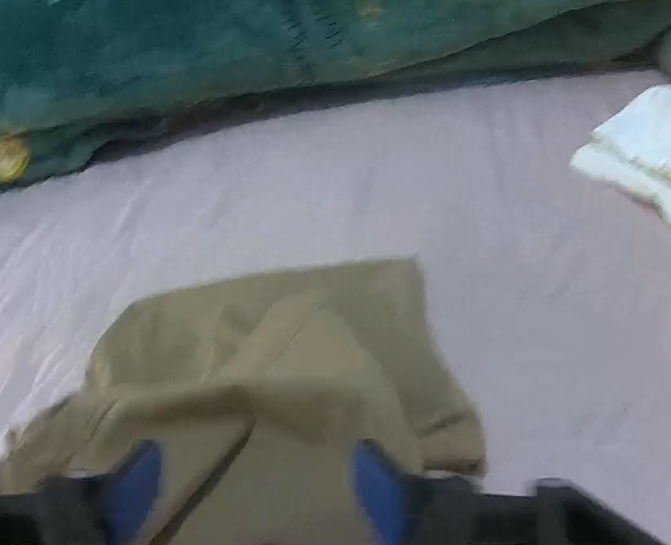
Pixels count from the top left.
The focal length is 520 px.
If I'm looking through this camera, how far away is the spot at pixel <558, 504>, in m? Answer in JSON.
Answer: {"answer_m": 0.076}
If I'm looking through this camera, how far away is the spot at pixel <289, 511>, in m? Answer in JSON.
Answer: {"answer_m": 0.239}
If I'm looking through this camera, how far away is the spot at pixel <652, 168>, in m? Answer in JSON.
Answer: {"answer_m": 0.400}
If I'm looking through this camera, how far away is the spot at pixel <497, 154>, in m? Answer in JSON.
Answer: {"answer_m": 0.524}
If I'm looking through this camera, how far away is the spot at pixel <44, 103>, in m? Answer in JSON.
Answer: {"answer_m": 0.612}
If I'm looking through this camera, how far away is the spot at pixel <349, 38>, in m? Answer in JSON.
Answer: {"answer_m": 0.615}
